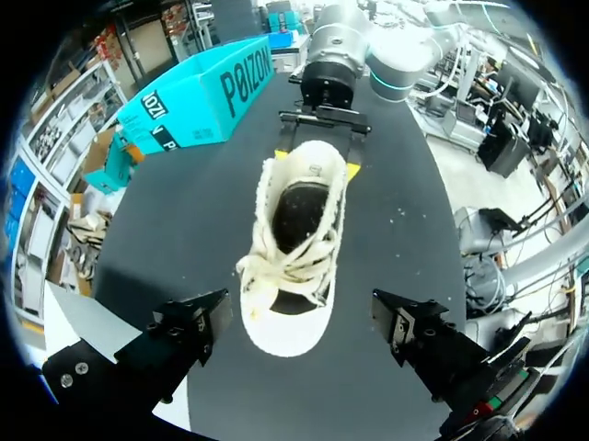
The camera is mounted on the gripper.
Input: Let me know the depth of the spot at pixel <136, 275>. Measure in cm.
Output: roughly 22.7 centimetres
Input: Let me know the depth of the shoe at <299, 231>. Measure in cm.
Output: roughly 17.1 centimetres
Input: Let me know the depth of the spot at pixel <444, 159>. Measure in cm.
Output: roughly 128.5 centimetres
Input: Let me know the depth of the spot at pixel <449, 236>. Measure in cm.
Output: roughly 22.8 centimetres
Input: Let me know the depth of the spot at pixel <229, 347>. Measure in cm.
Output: roughly 18.5 centimetres
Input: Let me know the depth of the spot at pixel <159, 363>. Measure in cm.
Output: roughly 3.7 centimetres
